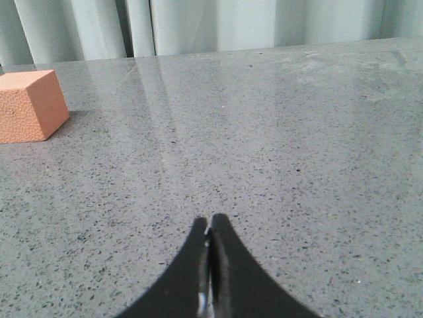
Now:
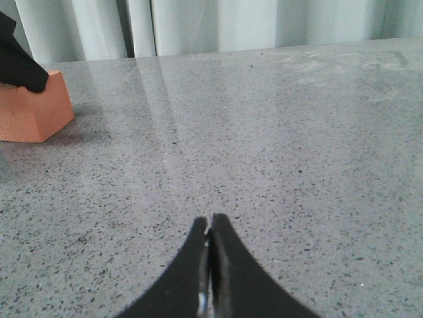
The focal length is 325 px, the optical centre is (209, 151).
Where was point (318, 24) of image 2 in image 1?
[316, 23]
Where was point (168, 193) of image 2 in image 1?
[167, 191]
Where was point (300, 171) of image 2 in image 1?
[298, 170]
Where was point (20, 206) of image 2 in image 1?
[19, 205]
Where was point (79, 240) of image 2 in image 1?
[79, 238]
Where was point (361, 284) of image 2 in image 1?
[358, 281]
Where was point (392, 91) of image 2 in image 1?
[390, 91]
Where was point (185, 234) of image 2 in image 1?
[184, 233]
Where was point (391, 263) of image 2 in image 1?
[388, 260]
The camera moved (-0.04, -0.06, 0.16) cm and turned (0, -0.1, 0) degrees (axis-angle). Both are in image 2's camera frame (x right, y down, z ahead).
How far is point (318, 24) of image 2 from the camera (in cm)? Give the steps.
Same point in image 1: (316, 23)
Lens distortion: small
With the camera's turn undone = (316, 23) rotated by (0, 0.1, 0) degrees = (317, 23)
Shift in x = 317 - 318 = -1 px, too small to triangulate
Depth: about 61.0 cm
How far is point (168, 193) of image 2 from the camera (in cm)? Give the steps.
Same point in image 1: (167, 191)
Lens distortion: small
With the camera's turn undone = (167, 191) rotated by (0, 0.1, 0) degrees = (168, 191)
Shift in y = 191 - 193 = -2 px, too small to triangulate
Depth: about 25.3 cm
